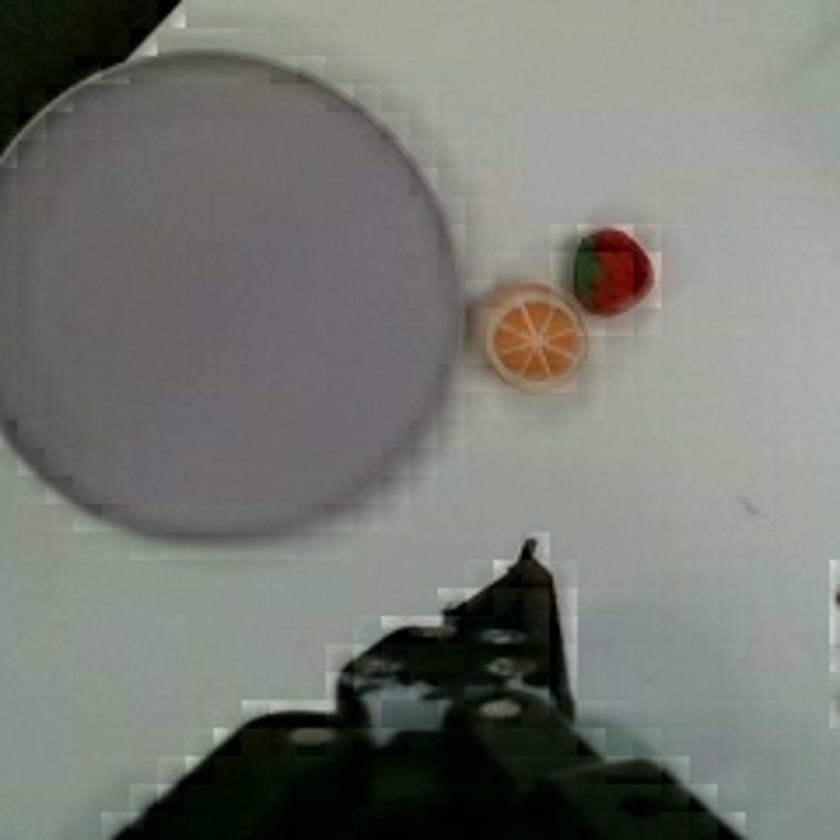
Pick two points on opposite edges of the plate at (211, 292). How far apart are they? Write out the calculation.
Actual size ≈ 23.3 cm
Opposite edges: (213, 54), (213, 537)
Size in pixels = 537 - 54 = 483 px
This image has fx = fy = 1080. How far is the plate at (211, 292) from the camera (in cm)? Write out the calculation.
Distance from the camera = focal length * actual size / size in pixels = 1080 * 23.3 / 483 = 52.1 cm
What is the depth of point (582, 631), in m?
0.54
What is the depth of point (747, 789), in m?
0.54
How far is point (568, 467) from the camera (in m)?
0.54
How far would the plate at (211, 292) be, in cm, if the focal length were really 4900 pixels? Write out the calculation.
Distance from the camera = focal length * actual size / size in pixels = 4900 * 23.3 / 483 = 236.4 cm
